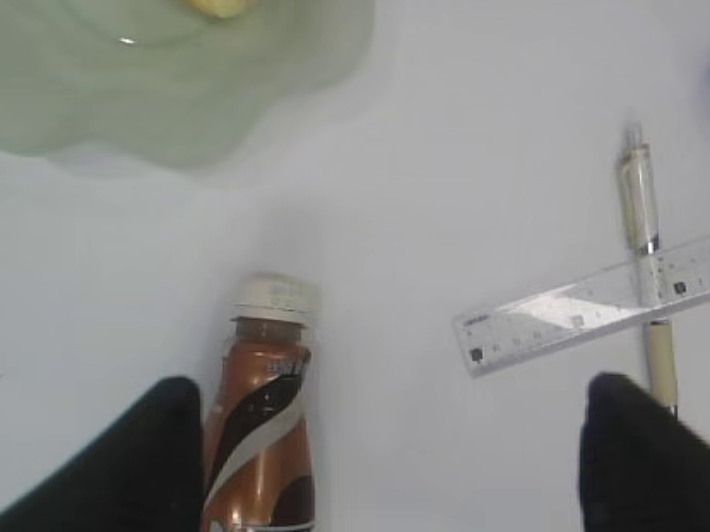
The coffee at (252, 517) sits 226 millimetres from the gripper's fingertips.
